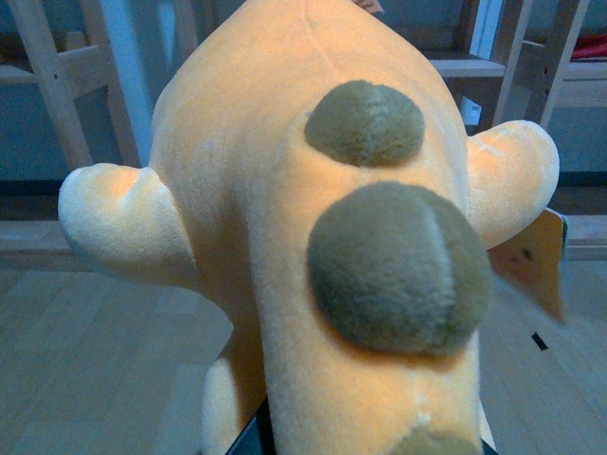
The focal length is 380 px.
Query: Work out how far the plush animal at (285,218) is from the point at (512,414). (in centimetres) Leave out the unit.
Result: 75.0
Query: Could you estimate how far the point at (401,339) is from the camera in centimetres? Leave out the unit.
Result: 4.8
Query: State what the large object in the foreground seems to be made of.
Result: It seems to be made of soft, fuzzy plush fabric.
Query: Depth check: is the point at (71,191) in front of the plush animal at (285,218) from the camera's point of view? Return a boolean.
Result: false
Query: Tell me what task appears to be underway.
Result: The gripper seems to be holding or picking up a soft toy.
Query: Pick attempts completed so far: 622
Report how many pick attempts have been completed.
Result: 622 pick attempts have been completed.
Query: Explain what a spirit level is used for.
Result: A spirit level is used to check whether a surface is perfectly horizontal or vertical.
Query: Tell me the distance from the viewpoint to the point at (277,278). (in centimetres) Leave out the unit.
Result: 6.0
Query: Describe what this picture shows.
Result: A pale orange plush toy with dark greenish-grey round spots fills the view, with a light floor and wooden furniture frames behind it.
